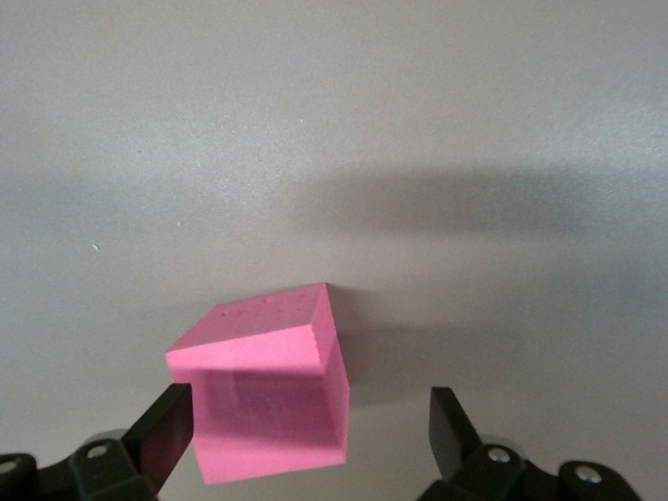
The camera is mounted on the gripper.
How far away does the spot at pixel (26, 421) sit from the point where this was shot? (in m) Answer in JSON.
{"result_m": 0.235}

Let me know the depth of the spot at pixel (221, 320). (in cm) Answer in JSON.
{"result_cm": 18.3}

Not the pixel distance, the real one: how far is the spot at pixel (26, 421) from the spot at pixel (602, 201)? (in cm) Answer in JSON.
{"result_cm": 33.5}

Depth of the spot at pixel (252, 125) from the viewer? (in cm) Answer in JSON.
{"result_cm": 19.7}

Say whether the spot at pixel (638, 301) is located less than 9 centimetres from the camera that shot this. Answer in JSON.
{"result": false}

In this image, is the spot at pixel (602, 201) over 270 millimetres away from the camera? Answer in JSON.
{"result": false}

